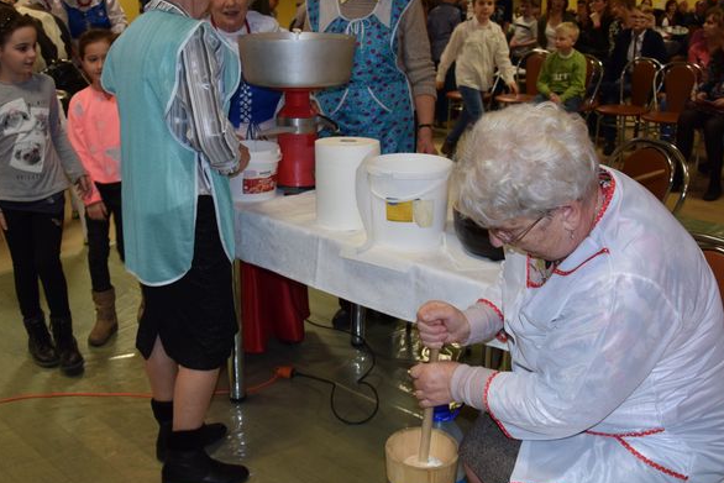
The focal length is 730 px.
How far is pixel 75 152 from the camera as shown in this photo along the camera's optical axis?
2.68 metres

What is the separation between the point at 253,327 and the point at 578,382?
174 cm

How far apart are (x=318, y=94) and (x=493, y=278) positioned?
128cm

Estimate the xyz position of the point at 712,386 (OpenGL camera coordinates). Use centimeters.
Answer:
(57, -23, -120)

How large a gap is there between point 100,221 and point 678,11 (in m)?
11.2

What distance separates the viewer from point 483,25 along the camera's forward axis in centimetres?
586

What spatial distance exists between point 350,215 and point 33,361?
59.8 inches

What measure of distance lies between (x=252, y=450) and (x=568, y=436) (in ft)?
4.03

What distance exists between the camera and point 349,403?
2.45 m

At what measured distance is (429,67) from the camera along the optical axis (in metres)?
2.69

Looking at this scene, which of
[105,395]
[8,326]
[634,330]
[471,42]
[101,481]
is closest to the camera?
[634,330]

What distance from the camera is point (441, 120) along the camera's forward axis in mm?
7893

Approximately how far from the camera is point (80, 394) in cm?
250

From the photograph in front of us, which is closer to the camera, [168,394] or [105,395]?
[168,394]

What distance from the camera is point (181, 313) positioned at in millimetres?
1848

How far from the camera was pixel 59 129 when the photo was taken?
264cm

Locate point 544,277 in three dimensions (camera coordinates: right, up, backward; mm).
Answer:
(323, -63, -1309)

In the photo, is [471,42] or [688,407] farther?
[471,42]

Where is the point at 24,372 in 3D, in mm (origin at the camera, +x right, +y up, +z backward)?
(-1232, -477, -2655)

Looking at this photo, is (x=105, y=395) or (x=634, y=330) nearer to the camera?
(x=634, y=330)

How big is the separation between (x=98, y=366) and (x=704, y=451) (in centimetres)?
214

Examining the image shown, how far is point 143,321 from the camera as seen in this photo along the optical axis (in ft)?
6.54

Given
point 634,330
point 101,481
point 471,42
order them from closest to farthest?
1. point 634,330
2. point 101,481
3. point 471,42
